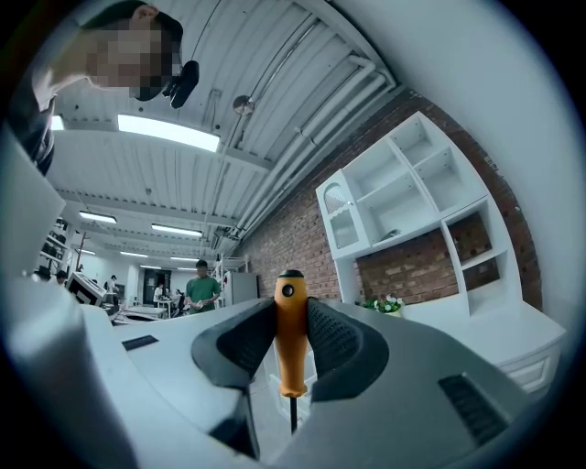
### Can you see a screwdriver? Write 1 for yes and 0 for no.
1

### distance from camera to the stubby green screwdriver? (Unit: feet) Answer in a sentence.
The camera can't see the stubby green screwdriver from here.

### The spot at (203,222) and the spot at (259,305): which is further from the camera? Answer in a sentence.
The spot at (203,222) is further away.

